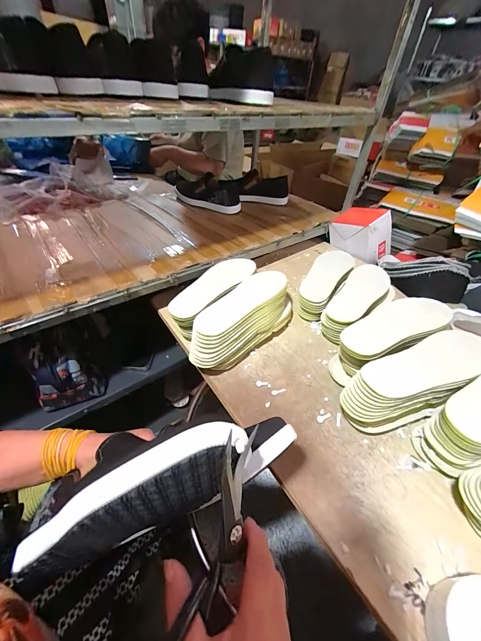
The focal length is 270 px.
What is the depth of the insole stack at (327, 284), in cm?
66.5
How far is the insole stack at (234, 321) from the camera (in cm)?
53.8
